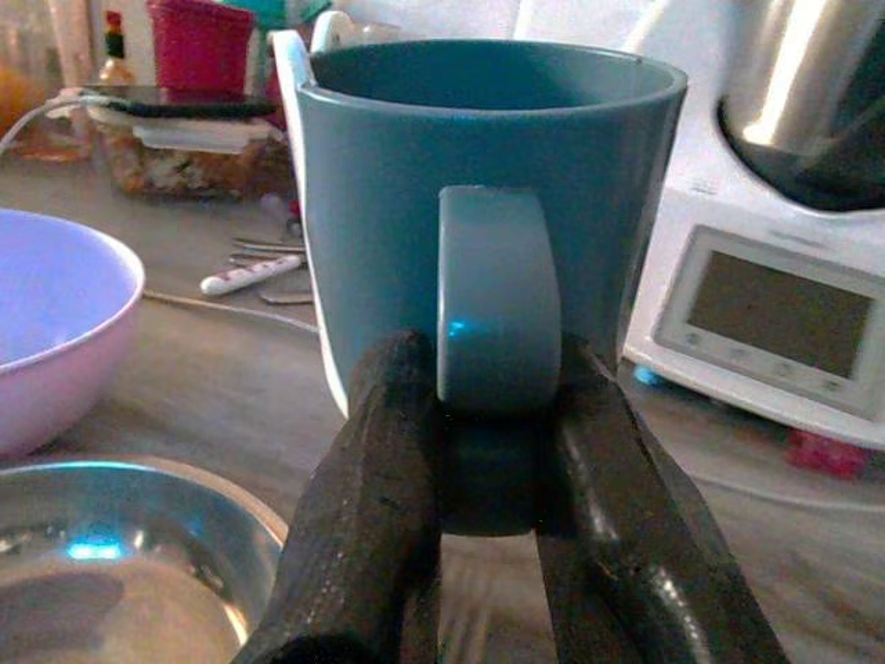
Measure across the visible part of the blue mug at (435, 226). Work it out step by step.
Actual size: about 6.9 cm
Edges: (305, 221), (648, 235)
Size in pixels = sqrt((648 - 305)^2 + (235 - 221)^2) = 343 px
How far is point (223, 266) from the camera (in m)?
0.39
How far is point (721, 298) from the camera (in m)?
0.32
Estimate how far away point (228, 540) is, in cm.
16.1
